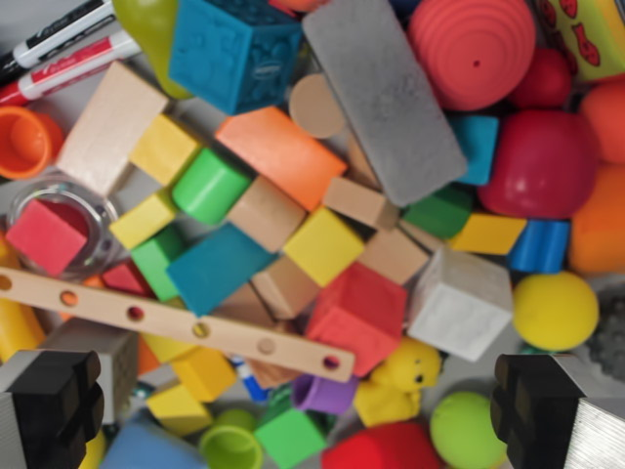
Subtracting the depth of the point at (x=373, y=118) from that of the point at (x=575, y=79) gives 45 millimetres.
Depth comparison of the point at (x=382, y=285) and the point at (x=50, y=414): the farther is the point at (x=382, y=285).
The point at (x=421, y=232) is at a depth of 382 millimetres.
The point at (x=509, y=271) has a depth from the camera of 404 millimetres.
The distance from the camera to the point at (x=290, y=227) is 361 millimetres.
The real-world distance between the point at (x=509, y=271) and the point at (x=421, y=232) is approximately 85 millimetres.
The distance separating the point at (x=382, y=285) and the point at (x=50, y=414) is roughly 296 millimetres.
